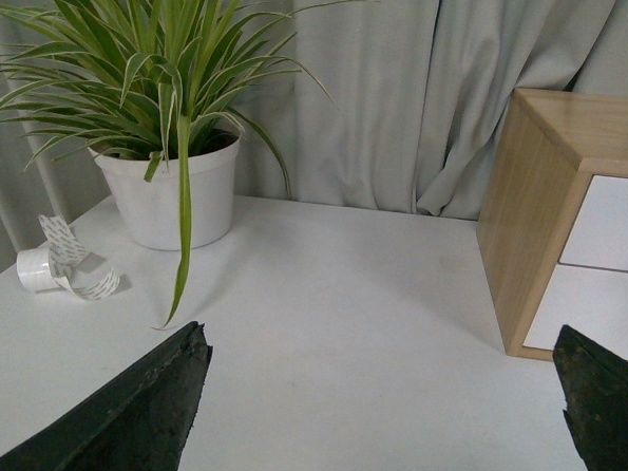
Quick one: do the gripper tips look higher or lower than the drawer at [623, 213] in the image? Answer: The gripper tips are lower in the image.
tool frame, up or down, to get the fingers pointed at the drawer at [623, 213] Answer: Move down.
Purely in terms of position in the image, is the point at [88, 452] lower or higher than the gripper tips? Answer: The point at [88, 452] is lower in the image.
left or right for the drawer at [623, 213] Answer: Hmm, right.
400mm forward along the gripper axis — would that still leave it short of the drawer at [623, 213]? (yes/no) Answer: No
